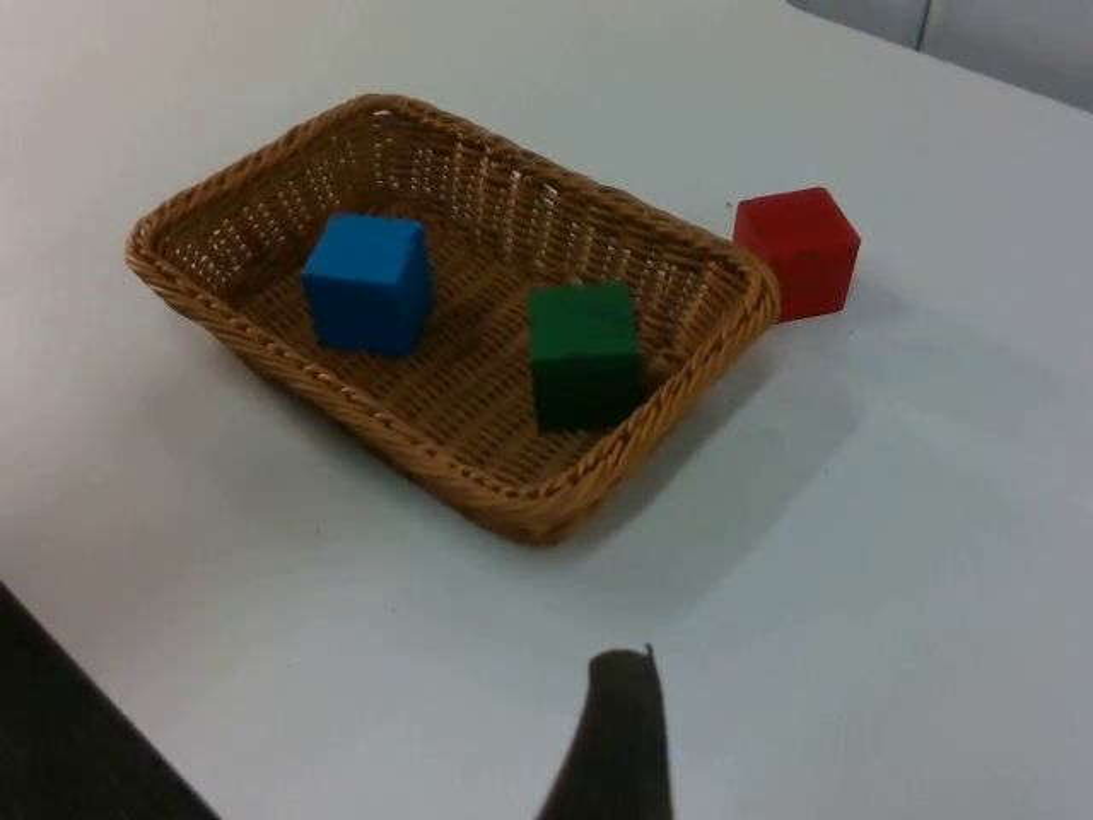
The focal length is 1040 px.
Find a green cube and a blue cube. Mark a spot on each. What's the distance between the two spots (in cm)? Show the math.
Green cube: at (586, 357), depth ≈ 46.8 cm
Blue cube: at (366, 272), depth ≈ 51.3 cm
Gap across the image ≈ 11.6 cm
Depth gap = 51.3 - 46.8 = 4.5 cm
Straight-line distance = √(gap across the image² + depth gap²) = √(11.6² + 4.5²) = 12.4 cm
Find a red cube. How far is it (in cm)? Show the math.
Location: (798, 231)
Edges: (772, 195), (837, 310)
Apparent size = √((837 - 772)² + (310 - 195)²) = 132 px
True size ≈ 7.1 cm
Depth = focal length × true size / apparent size = 1040 × 7.1 / 132 = 55.9 cm
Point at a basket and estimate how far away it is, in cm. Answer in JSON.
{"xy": [514, 222], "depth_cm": 58.3}
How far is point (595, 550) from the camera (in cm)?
47.2
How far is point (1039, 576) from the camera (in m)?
0.458
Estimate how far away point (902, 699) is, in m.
0.421
